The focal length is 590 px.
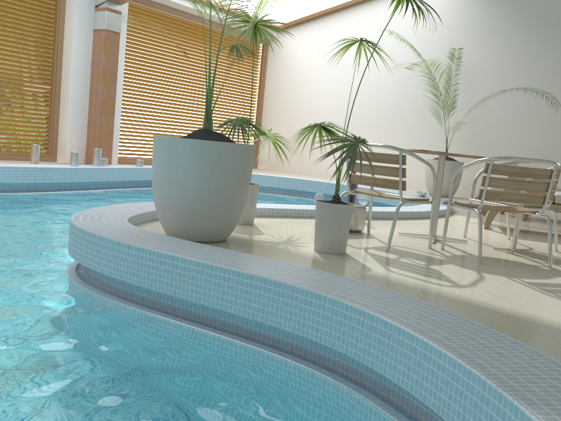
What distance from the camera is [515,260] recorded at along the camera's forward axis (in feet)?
14.0

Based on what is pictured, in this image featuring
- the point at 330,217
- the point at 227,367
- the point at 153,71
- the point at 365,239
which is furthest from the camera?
the point at 153,71

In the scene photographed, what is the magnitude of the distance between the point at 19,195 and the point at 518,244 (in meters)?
5.60

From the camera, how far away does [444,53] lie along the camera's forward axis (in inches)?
446

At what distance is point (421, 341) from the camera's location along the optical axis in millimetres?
1975

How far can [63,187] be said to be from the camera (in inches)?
316

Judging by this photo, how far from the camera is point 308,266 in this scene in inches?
131

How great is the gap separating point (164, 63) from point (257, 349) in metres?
9.82

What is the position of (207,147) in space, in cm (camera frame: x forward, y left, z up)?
(356, 44, 38)

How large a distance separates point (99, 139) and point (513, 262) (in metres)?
7.32

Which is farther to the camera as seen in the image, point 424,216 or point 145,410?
point 424,216

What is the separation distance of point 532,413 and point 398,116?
1090 centimetres

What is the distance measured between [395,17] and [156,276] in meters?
10.3

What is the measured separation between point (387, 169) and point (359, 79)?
858cm

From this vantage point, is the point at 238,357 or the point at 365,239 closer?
the point at 238,357

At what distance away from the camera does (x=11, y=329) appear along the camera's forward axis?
2650 millimetres

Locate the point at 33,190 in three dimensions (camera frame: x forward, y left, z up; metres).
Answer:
(7.62, 3.15, 0.26)

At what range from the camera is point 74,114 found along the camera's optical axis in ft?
31.4

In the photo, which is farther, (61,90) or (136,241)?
(61,90)

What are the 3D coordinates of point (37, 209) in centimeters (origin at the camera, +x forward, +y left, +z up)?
(620, 252, 1)

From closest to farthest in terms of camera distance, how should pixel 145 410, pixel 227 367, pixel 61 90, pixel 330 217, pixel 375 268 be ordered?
1. pixel 145 410
2. pixel 227 367
3. pixel 375 268
4. pixel 330 217
5. pixel 61 90

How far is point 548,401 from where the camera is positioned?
1.53 m

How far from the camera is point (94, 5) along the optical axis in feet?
31.4
